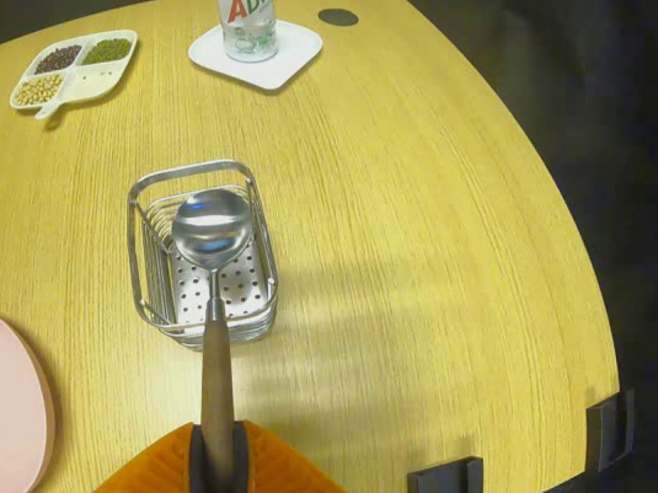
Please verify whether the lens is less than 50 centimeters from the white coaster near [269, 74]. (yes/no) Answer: Yes.
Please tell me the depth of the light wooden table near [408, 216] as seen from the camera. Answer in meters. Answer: Around 0.340 meters.
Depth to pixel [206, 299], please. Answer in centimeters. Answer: Around 27.7 centimeters.
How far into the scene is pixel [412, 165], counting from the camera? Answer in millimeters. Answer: Around 366 millimeters.
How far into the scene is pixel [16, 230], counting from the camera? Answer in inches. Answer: Around 11.8 inches.
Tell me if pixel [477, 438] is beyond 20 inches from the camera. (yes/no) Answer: No.
